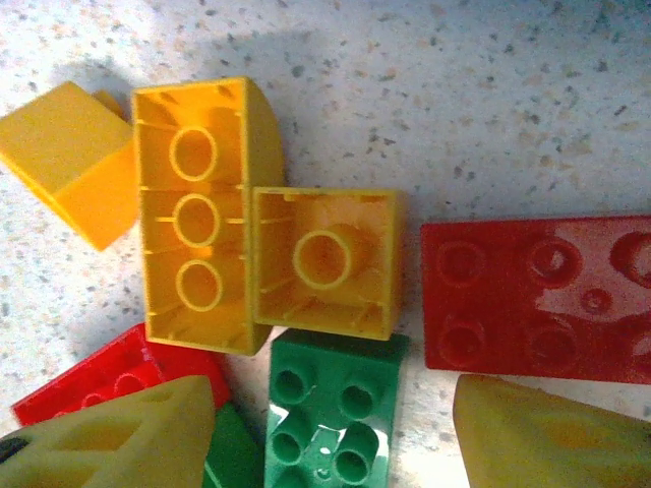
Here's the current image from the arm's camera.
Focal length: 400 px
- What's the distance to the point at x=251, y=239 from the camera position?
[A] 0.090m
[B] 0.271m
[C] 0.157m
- A
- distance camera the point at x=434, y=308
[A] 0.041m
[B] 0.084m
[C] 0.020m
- B
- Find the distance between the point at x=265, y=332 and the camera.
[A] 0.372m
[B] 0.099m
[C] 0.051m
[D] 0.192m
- B
